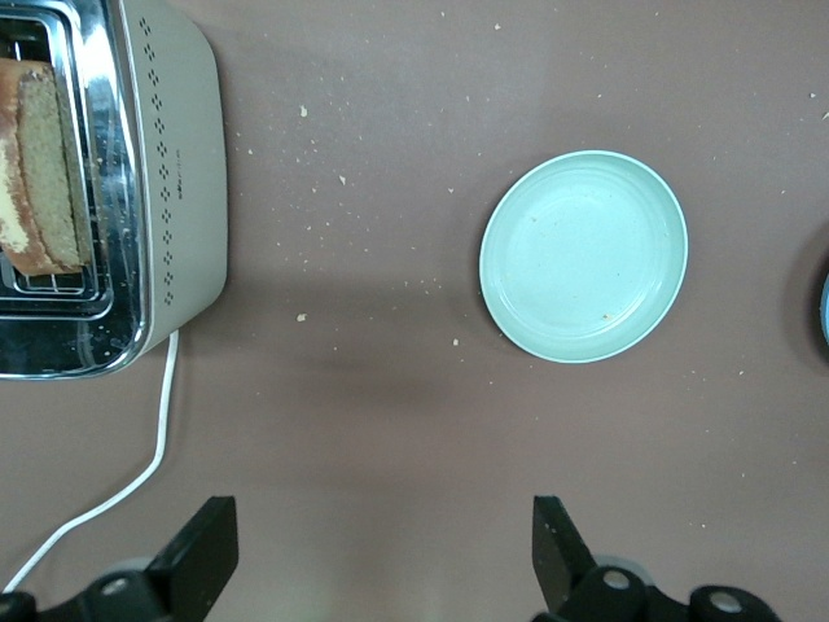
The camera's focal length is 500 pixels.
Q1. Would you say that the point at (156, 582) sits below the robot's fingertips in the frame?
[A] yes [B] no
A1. A

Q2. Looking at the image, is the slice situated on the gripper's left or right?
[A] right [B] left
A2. B

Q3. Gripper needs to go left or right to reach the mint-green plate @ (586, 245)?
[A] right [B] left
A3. A

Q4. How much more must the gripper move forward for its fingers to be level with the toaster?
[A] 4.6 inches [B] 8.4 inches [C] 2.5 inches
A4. A

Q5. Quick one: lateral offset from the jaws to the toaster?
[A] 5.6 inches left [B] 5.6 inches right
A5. A

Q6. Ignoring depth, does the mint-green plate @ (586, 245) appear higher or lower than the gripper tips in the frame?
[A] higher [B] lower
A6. A

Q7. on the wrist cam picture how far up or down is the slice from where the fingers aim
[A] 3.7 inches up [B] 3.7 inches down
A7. A

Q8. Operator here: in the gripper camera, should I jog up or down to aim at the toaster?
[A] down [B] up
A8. B

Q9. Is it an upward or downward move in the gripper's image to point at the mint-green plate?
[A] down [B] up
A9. B

